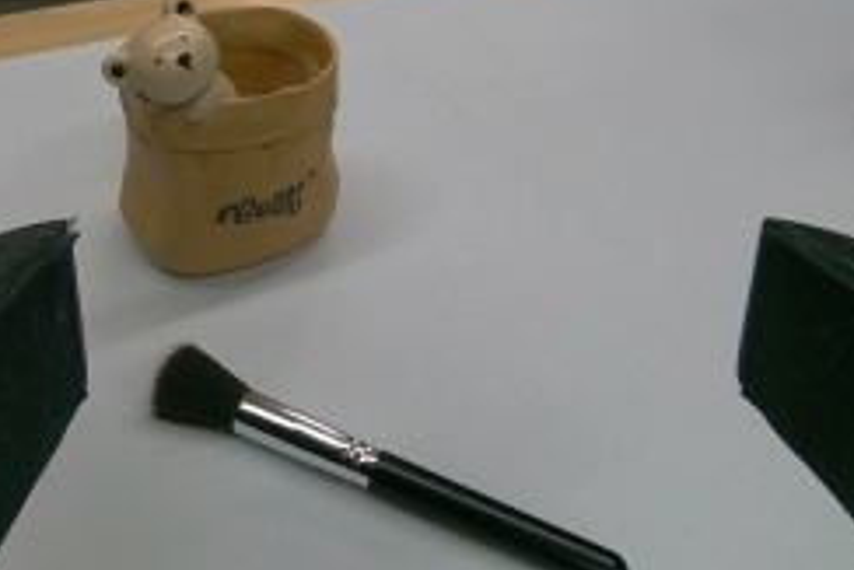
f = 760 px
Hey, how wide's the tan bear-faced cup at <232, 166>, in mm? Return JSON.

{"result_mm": 71}

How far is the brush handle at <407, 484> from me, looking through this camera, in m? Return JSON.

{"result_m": 0.217}

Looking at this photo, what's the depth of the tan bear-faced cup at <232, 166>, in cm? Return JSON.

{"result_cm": 25.5}

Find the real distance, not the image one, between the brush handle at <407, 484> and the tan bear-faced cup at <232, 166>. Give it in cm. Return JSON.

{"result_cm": 11.5}

